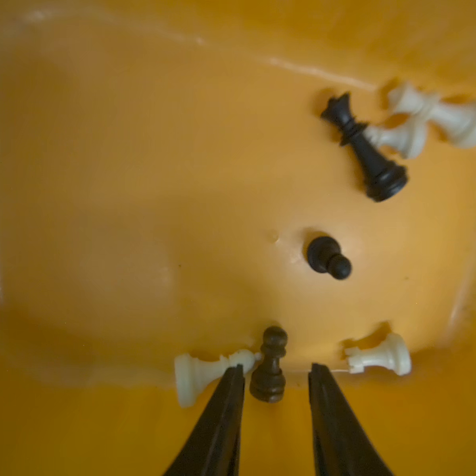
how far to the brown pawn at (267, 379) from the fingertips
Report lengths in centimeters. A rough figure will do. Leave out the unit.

3

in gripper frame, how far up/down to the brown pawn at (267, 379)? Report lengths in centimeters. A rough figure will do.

down 2

